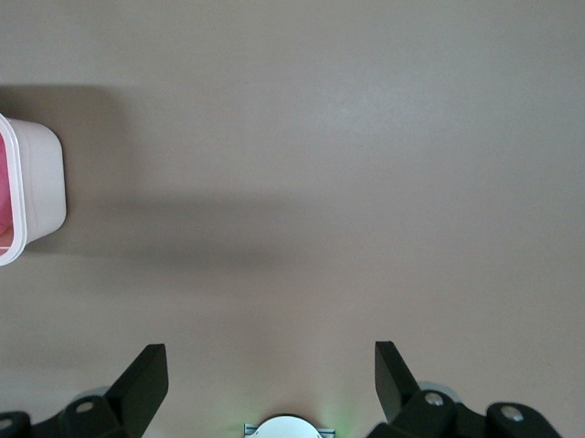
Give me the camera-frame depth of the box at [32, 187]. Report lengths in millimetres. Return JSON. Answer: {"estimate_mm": 532}
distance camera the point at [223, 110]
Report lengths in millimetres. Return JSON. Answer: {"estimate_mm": 600}
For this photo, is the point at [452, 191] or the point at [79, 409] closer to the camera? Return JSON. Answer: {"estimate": "point at [79, 409]"}
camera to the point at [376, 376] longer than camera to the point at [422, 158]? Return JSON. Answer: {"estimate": false}
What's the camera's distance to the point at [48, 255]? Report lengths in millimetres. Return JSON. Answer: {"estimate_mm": 672}
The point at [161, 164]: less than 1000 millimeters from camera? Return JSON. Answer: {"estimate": true}
